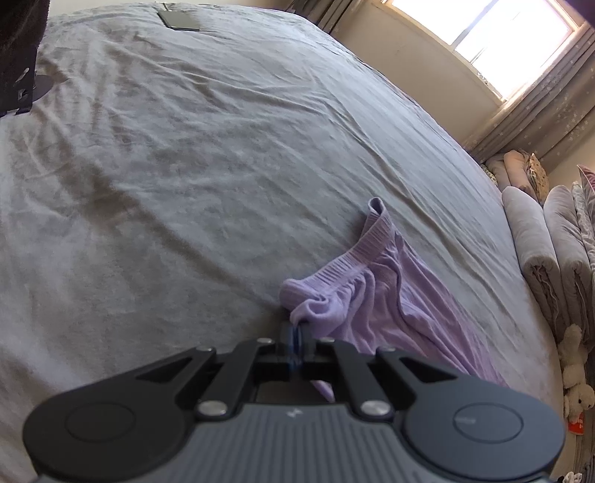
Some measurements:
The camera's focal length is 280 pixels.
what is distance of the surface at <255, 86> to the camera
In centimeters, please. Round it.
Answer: approx. 36 centimeters
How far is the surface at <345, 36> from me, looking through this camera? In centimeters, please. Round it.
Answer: approx. 173 centimeters
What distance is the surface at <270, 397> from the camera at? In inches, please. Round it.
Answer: approx. 6 inches
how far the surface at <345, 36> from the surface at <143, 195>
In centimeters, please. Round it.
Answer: approx. 246 centimeters
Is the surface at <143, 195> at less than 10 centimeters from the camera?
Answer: no
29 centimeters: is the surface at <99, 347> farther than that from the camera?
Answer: no
